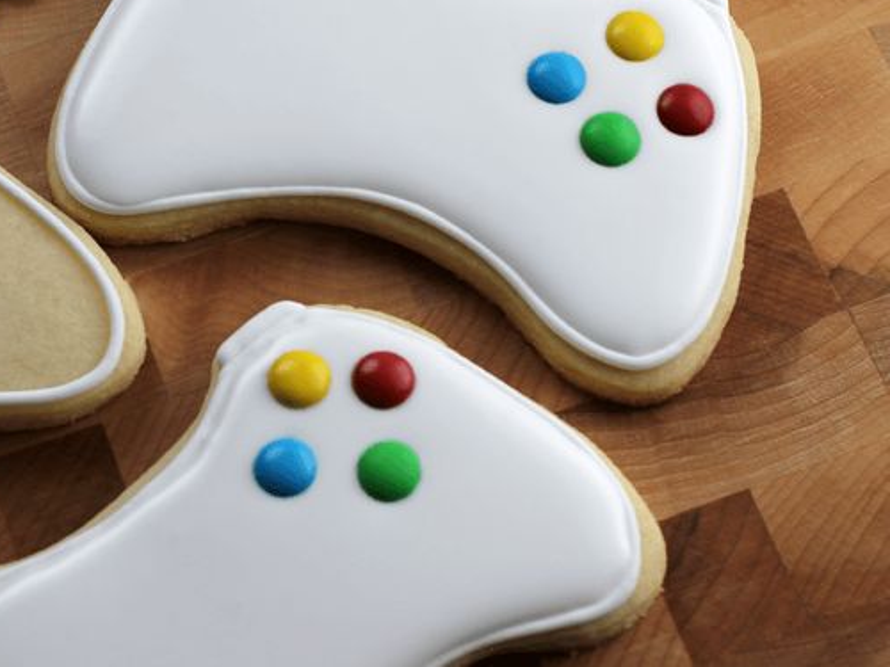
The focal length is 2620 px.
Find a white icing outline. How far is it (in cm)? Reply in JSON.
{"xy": [378, 198], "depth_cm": 42.3}
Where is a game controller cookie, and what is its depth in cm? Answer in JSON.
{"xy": [429, 114], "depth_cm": 42.5}
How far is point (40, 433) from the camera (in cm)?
42.4
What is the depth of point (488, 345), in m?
0.428
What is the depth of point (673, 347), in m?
0.415
